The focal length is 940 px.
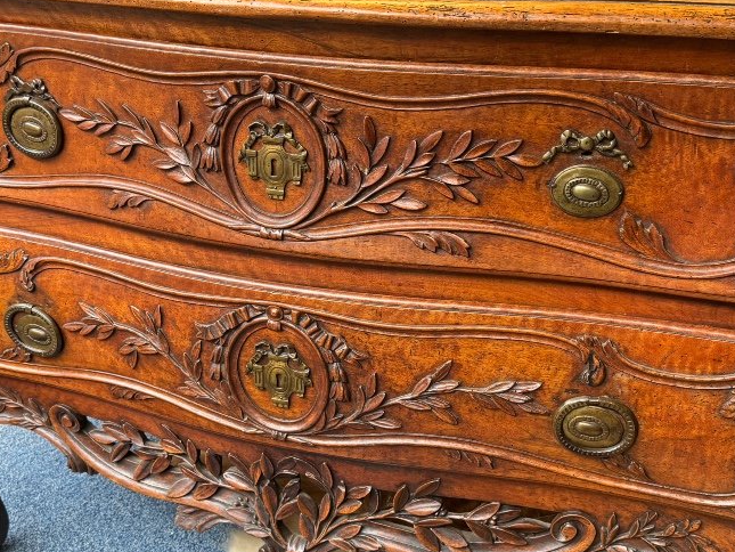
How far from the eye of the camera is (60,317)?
4.40 ft

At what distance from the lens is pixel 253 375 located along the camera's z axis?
1.25 meters

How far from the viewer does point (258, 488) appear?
1.34 metres

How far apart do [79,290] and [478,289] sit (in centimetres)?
57

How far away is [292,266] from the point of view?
1.17 m

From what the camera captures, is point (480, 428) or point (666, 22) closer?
point (666, 22)

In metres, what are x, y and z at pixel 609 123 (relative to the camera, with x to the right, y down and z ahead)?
(0.25, -0.16, 0.98)

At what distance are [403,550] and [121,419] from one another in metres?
0.46

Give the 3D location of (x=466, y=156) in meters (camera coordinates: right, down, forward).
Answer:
(0.11, -0.13, 1.03)

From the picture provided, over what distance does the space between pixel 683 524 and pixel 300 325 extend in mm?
540

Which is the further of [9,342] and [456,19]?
[9,342]

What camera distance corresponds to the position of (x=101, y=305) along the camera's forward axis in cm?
130

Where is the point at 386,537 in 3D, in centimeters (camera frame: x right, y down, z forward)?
(3, 36, 130)

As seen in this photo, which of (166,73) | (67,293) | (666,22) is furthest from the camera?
(67,293)

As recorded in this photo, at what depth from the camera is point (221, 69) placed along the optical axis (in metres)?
1.09

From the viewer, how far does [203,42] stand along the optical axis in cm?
108

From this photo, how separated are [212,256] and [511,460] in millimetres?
463

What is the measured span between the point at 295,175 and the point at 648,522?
0.62 metres

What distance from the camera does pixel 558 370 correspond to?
1.12 m

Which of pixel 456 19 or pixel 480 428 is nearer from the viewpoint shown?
pixel 456 19

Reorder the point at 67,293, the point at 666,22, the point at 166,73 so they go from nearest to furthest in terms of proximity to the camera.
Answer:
the point at 666,22
the point at 166,73
the point at 67,293

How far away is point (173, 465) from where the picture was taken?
4.60 feet

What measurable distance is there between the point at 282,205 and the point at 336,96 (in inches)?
6.2
